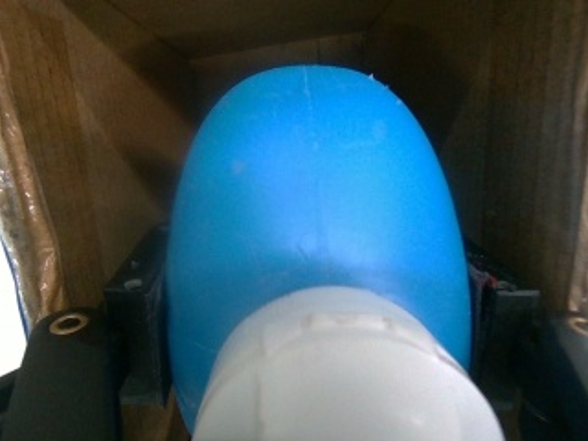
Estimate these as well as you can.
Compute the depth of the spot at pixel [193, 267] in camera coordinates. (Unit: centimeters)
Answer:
7.4 centimeters.
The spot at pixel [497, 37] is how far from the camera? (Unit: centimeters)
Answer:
9.5 centimeters.
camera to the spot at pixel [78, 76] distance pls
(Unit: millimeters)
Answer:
88 millimeters.
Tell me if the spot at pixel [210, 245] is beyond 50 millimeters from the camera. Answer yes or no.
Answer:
Yes.
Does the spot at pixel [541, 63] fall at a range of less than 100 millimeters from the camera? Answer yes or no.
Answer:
Yes.
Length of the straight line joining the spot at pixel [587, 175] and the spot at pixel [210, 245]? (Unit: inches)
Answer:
2.6 inches.
